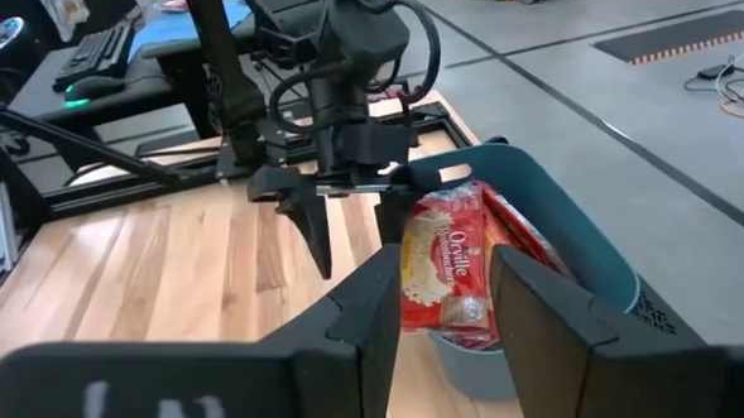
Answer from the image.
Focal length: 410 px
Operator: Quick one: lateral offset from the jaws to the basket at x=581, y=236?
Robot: 0.173 metres to the right
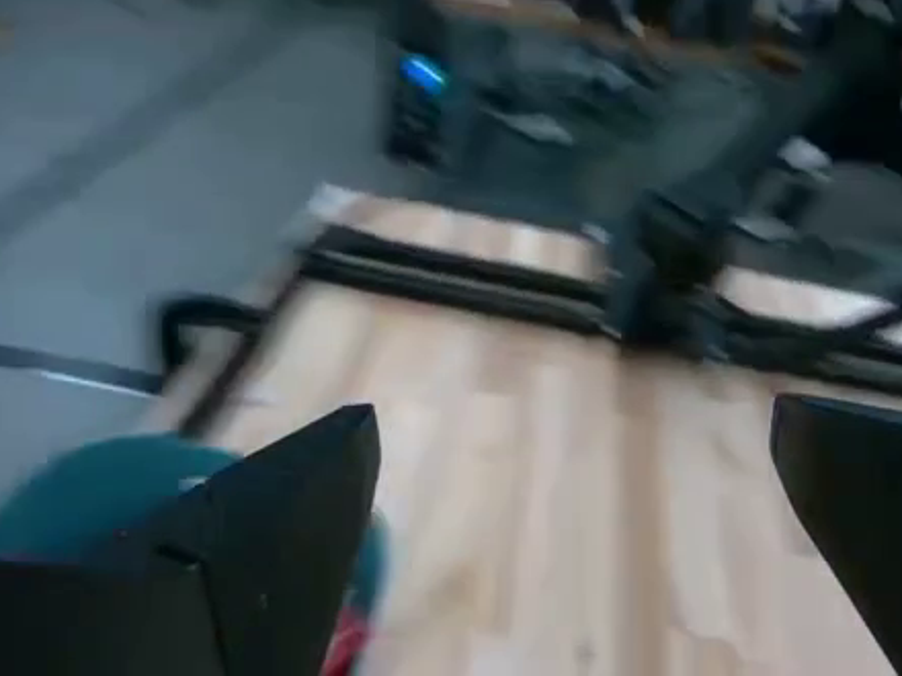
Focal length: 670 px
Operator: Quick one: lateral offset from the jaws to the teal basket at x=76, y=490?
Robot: 0.243 metres to the left
